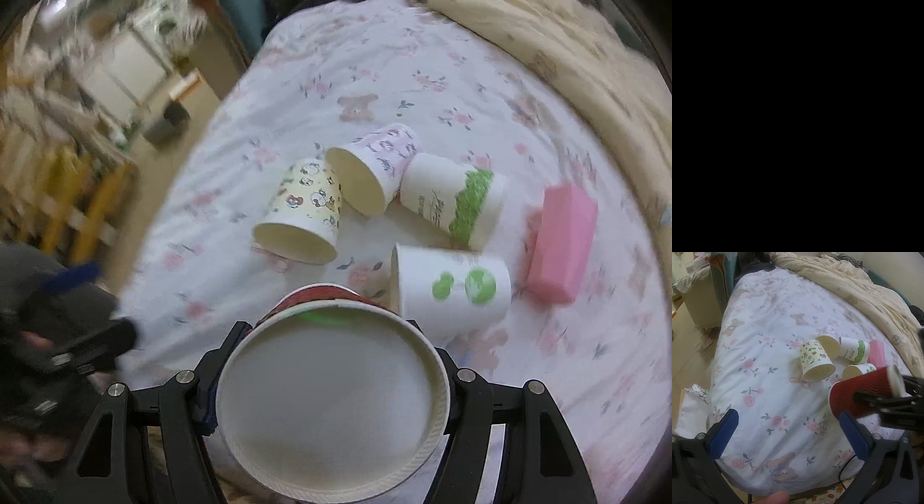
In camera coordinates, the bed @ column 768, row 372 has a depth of 9.4 in.
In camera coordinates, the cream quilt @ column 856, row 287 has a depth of 17.3 in.
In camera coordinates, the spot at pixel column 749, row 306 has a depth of 11.7 in.
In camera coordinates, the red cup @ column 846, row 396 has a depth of 7.2 in.
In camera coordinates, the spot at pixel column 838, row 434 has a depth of 8.5 in.
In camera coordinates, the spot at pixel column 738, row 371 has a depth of 8.3 in.
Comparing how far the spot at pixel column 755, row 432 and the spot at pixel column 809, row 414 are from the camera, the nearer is the spot at pixel column 755, row 432.
